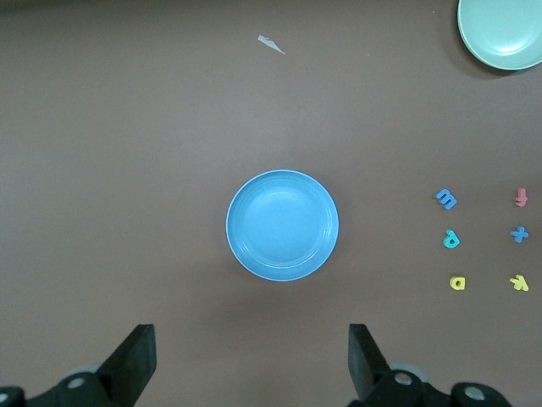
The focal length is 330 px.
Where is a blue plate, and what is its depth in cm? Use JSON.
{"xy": [283, 218], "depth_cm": 59.2}
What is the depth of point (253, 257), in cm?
59.0
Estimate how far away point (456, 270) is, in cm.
61.8
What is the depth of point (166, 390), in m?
0.622
